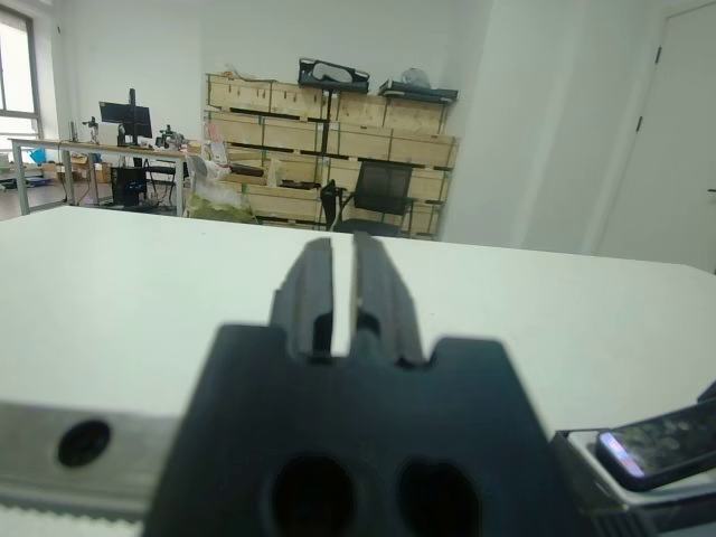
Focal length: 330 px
> By how much does the camera's distance to pixel x=216, y=116 exceed its distance to pixel x=684, y=69? Tell me briefly.
Approximately 1.09m.
> Distance of pixel x=566, y=340 from the lens? Tell me briefly.
Pixel x=566, y=340 sits about 0.33m away.
> Does the camera see pixel x=27, y=90 from a shorter distance than pixel x=328, y=50? True or false?
False
> Next, the distance between pixel x=216, y=116 and pixel x=27, y=90. Tell me briefly.
Close to 2.69m.
> Which one is less deep in the scene, pixel x=224, y=46 or pixel x=184, y=281? Tell me briefly.
I'd say pixel x=184, y=281.
> How much distance lies between pixel x=566, y=340 and pixel x=184, y=281, point to point? Tell me briefly.
Close to 0.41m.
> Let me check the distance from pixel x=328, y=50 to pixel x=684, y=69. Tell me briefly.
approx 2.41m
